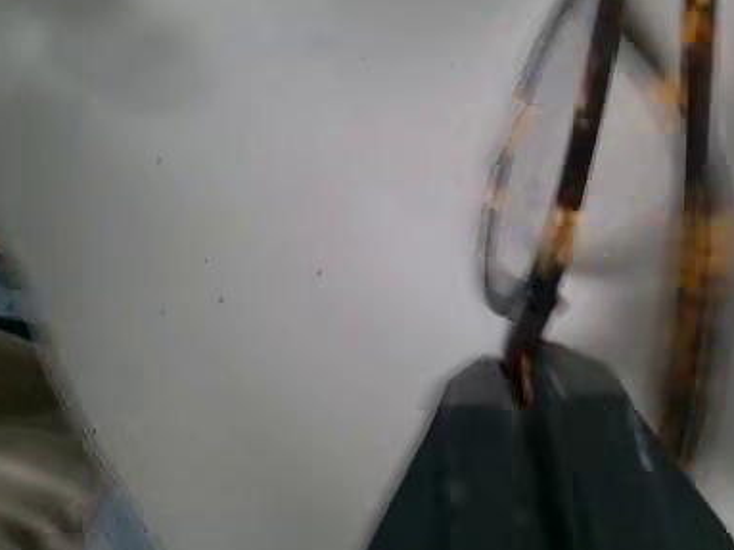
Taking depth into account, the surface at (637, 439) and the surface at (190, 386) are 14.4 centimeters apart.
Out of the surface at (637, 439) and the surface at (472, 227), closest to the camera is the surface at (637, 439).
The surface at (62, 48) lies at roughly 28.1 centimeters from the camera.
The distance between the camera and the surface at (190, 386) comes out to 19.3 centimeters.
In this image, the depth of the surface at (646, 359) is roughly 10.8 centimeters.
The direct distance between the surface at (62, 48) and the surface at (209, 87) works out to 9.5 centimeters.
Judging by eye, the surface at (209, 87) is 21.5 centimeters from the camera.
